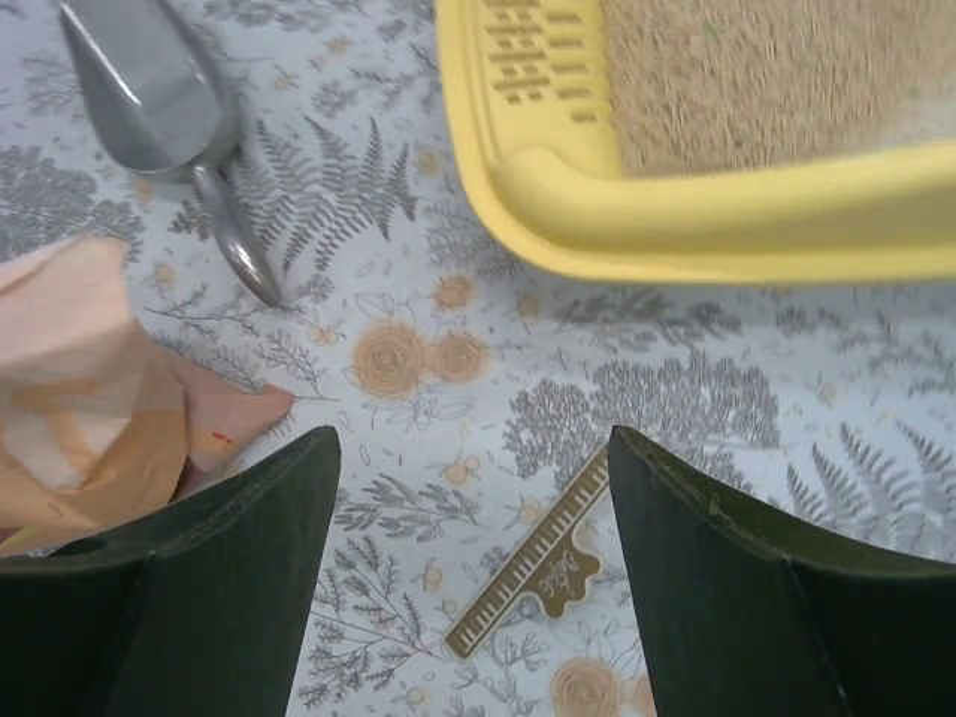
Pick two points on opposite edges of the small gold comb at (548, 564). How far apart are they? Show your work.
True size ≈ 4.4 cm
Edges: (523, 544), (585, 594)
Size in pixels = √((585 − 523)² + (594 − 544)²) = 80 px
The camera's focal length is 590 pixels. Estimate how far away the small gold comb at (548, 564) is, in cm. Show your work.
Distance = focal length × true size ÷ size in pixels = 590 × 4.4 ÷ 80 = 32.5 cm
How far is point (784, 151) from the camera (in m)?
0.33
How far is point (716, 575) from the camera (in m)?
0.08
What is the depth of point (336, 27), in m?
0.37
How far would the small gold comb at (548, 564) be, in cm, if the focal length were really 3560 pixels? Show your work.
Distance = focal length × true size ÷ size in pixels = 3560 × 4.4 ÷ 80 = 195.8 cm
